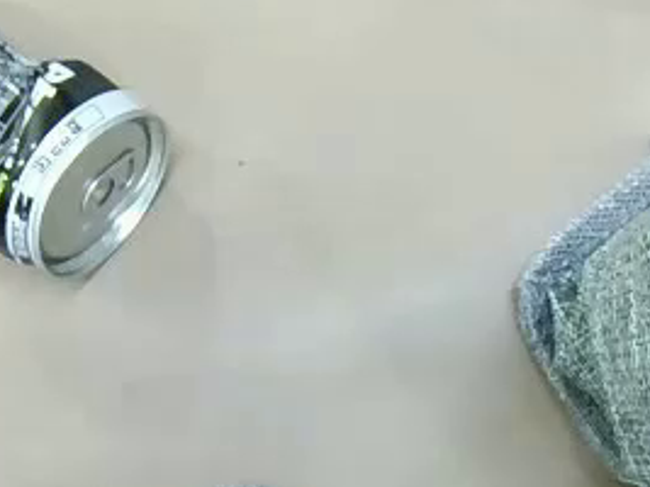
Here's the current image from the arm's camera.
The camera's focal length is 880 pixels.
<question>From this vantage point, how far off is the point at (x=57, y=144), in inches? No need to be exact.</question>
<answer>About 9 in</answer>
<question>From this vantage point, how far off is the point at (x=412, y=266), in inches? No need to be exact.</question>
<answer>About 10 in</answer>
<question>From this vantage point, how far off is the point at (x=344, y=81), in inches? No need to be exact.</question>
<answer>About 11 in</answer>
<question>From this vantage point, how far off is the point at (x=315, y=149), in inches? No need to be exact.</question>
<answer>About 10 in</answer>
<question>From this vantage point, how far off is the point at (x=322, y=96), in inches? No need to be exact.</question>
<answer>About 11 in</answer>
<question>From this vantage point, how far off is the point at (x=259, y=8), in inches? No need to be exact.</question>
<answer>About 11 in</answer>
